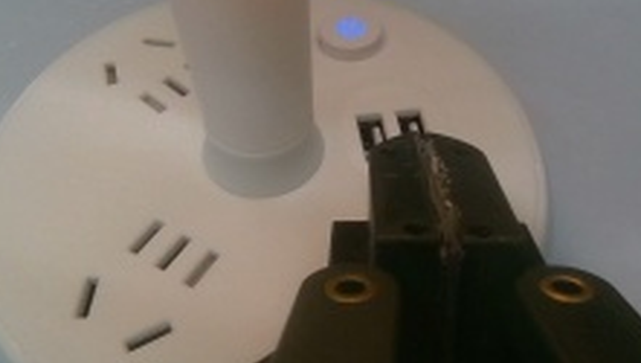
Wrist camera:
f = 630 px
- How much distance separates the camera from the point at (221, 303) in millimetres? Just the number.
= 111
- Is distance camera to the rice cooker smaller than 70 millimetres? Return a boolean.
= Not in the image.
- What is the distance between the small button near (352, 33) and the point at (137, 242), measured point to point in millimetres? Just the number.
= 70
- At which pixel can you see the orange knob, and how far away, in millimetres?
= Not found.
